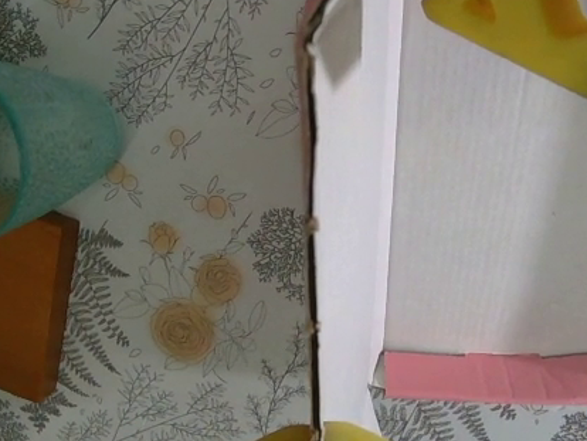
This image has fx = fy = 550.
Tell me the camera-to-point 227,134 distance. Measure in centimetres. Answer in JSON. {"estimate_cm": 29.6}
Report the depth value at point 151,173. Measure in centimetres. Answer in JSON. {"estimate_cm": 31.0}
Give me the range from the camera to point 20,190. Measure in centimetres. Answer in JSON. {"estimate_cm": 21.6}
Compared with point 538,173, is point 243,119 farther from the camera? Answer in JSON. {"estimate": true}
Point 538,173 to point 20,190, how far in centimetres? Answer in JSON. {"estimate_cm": 21.6}
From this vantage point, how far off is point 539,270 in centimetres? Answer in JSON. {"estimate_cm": 26.1}
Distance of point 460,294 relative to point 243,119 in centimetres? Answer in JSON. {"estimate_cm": 14.2}
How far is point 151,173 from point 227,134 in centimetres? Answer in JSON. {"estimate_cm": 5.0}
